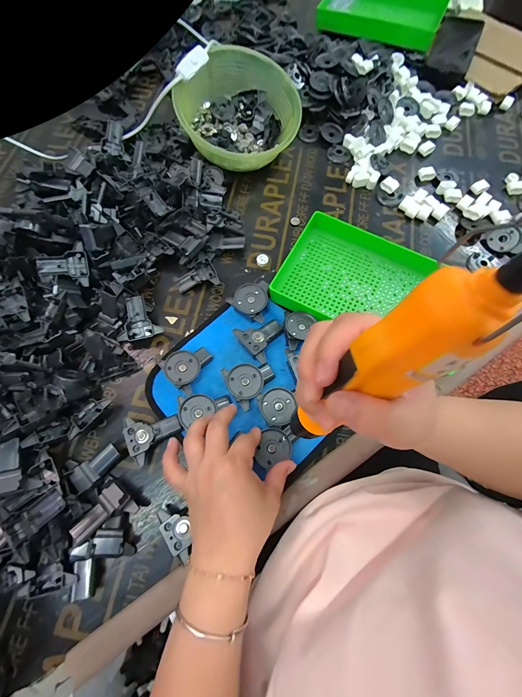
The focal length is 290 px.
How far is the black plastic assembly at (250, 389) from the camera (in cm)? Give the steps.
Endpoints: (221, 371), (249, 408)
Real size: about 5.7 cm
Size in the image = sqrt((249 - 221)^2 + (408 - 371)^2) = 46 px
Depth = focal length * real size / size in the image = 290 * 5.7 / 46 = 35.9 cm
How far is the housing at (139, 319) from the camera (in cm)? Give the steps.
Endpoints: (140, 295), (140, 340)
Real size: about 6.0 cm
Size in the image = 340 - 295 = 45 px
Depth = focal length * real size / size in the image = 290 * 6.0 / 45 = 38.7 cm
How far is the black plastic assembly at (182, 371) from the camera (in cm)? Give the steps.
Endpoints: (202, 347), (177, 388)
Real size: about 6.0 cm
Size in the image = sqrt((202 - 177)^2 + (388 - 347)^2) = 48 px
Depth = focal length * real size / size in the image = 290 * 6.0 / 48 = 36.2 cm
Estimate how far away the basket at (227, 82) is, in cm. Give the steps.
Endpoints: (180, 81), (272, 161)
Real size: about 19.9 cm
Size in the image = sqrt((272 - 180)^2 + (161 - 81)^2) = 122 px
Depth = focal length * real size / size in the image = 290 * 19.9 / 122 = 47.3 cm
